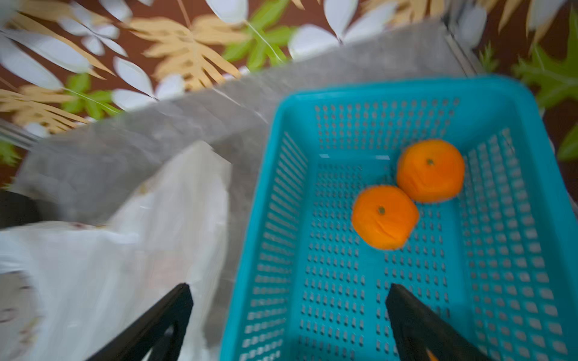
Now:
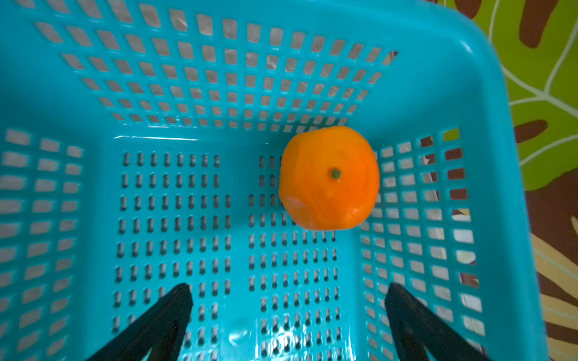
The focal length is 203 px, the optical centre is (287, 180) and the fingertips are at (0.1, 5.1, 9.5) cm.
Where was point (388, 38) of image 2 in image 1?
[451, 93]
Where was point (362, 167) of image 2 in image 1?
[449, 158]
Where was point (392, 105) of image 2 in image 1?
[469, 124]
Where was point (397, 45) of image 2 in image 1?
[458, 95]
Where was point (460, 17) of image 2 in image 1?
[492, 77]
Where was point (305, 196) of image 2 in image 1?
[411, 175]
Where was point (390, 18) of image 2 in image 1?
[445, 87]
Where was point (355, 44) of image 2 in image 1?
[433, 99]
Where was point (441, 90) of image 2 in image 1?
[493, 111]
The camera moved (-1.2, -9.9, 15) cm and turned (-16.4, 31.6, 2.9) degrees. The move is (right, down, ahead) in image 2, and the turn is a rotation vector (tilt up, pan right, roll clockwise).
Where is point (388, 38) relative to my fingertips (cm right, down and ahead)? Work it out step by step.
Match in image 1: (451, 93)
Lens distortion: small
With the camera's turn undone = (451, 93) rotated by (16.4, -31.6, -2.9) degrees = (320, 39)
Disparity in x = 320 - 388 = -68 px
Pixels from centre = 320 - 287 = 33 px
Depth = (focal length * move right - pixels from centre * move ahead) / disparity = (203 * (-1.2) - 33 * 15) / (-68) = (-243.6 - 495) / (-68) = -738.6 / (-68) = 10.9 cm
Right of the camera ≈ 5.4 cm
Down from the camera ≈ -7.1 cm
From the fingertips = (right, down, depth) - fingertips = (5.4, -7.1, 10.9) - (0.1, 5.1, 9.5) = (5.3, -12.2, 1.4) cm
Would the fingertips close on that exact spot? no
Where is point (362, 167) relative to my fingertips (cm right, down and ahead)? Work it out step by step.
Match in image 1: (449, 158)
Lens distortion: small
With the camera's turn undone = (449, 158) rotated by (16.4, -31.6, -2.9) degrees = (314, 102)
Disparity in y = 102 - 167 = -65 px
Pixels from centre = 102 - 180 = -78 px
Depth = (focal length * move down - pixels from centre * move ahead) / disparity = (203 * (-9.9) - (-78) * 15) / (-65) = (-2009.7 - (-1170)) / (-65) = -839.7 / (-65) = 12.9 cm
Right of the camera = (x - centre x) * depth / focal length = (362 - 287) * 12.9 / 203 = 4.8 cm
Down from the camera = (y - centre y) * depth / focal length = (167 - 180) * 12.9 / 203 = -0.8 cm
From the fingertips = (right, down, depth) - fingertips = (4.8, -0.8, 12.9) - (0.1, 5.1, 9.5) = (4.7, -5.9, 3.4) cm
Would the fingertips close on that exact spot? no
